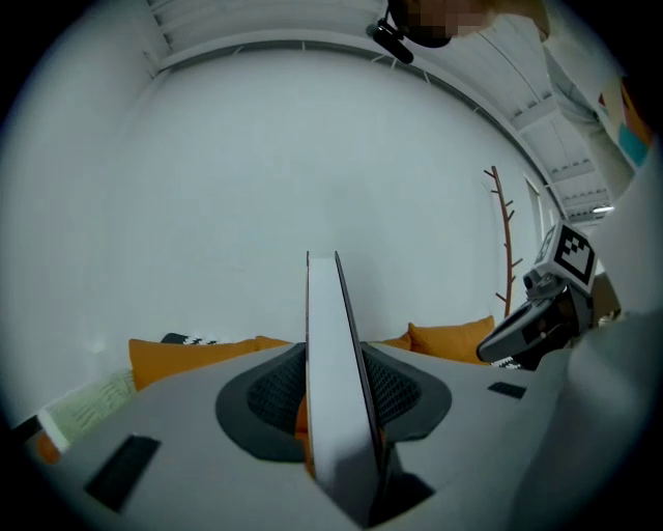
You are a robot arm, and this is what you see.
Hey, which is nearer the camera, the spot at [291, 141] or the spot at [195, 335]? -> The spot at [195, 335].
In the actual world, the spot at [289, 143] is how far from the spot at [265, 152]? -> 4.7 inches.
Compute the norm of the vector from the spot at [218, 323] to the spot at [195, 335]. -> 5.5 inches.
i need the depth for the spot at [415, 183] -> 27.7 inches.
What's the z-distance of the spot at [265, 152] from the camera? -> 23.2 inches.
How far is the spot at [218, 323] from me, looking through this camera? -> 21.3 inches.
